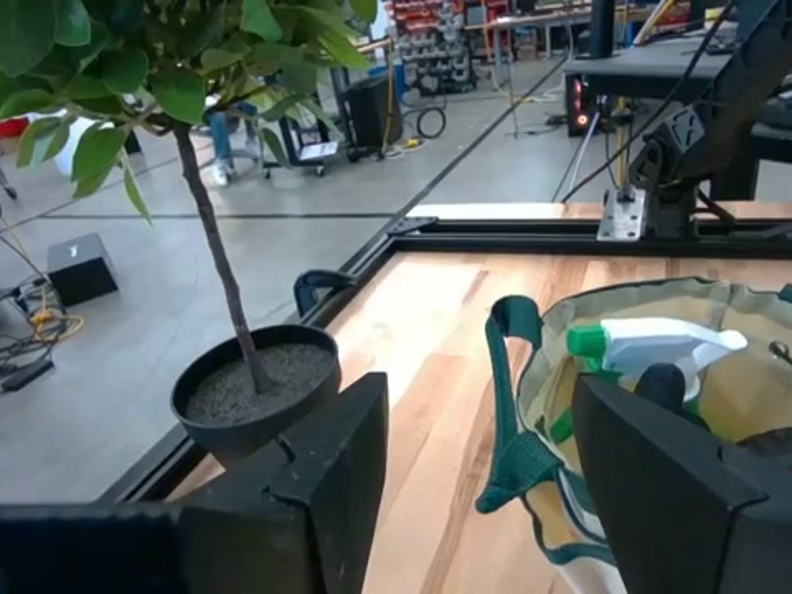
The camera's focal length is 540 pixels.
<question>How far into the scene is the green spray bottle near <650, 342>, counting from the camera? I need it in cm.</question>
<answer>24.5 cm</answer>
<question>Lateral shift needed to align the end effector with the green spray bottle near <650, 342>? I need it in cm.</question>
<answer>Right 8.9 cm</answer>
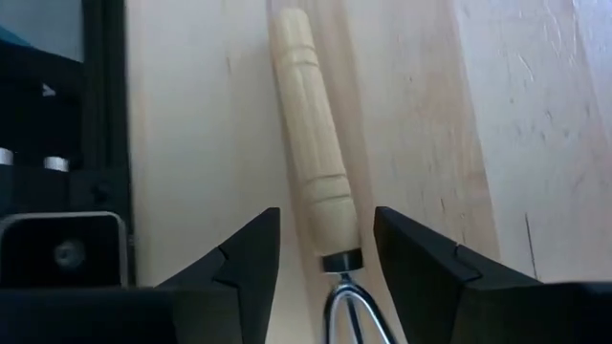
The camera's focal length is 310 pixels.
<question>How far into the scene is the handle near <312, 143>, counting from the camera? I need it in cm.</question>
<answer>12.0 cm</answer>
<question>Lateral shift needed to align the end effector with the handle near <312, 143>? I need it in cm.</question>
<answer>Left 0.8 cm</answer>
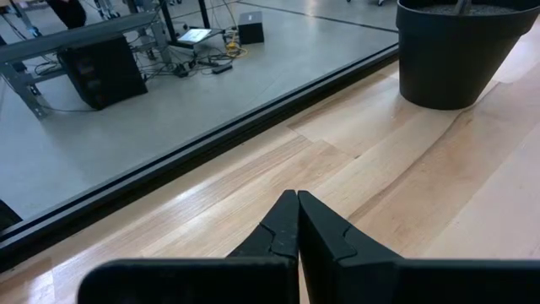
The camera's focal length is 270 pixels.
<question>How far into the scene is the plant pot near <460, 51>, counting from the camera? I need it in cm.</question>
<answer>24.3 cm</answer>
<question>Lateral shift needed to align the end effector with the plant pot near <460, 51>? I need it in cm.</question>
<answer>Right 15.8 cm</answer>
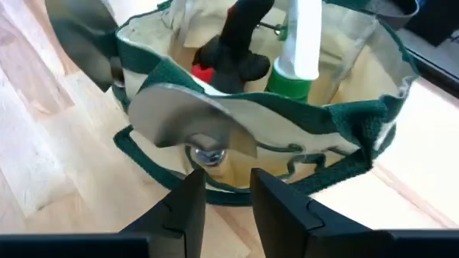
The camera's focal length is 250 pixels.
<question>How far into the scene is the trowel blade near <190, 120>, counting from the camera? I need it in cm.</question>
<answer>11.8 cm</answer>
<question>Lateral shift needed to align the end effector with the trowel blade near <190, 120>? I need it in cm.</question>
<answer>Left 1.9 cm</answer>
